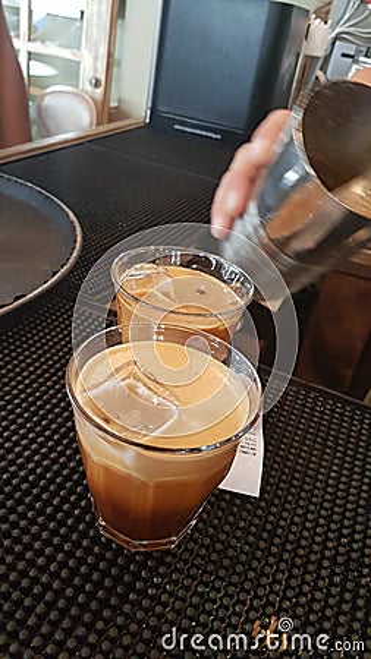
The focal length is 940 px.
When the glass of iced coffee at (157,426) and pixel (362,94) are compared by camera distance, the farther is pixel (362,94).
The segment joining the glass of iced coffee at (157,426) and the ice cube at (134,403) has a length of 0.018 m.
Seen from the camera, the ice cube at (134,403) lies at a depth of 0.414 m.
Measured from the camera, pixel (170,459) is 0.392 m away.
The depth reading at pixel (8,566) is 0.399 m.
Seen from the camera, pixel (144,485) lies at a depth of 0.410 m.
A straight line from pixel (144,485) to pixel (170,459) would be 0.026 m long.
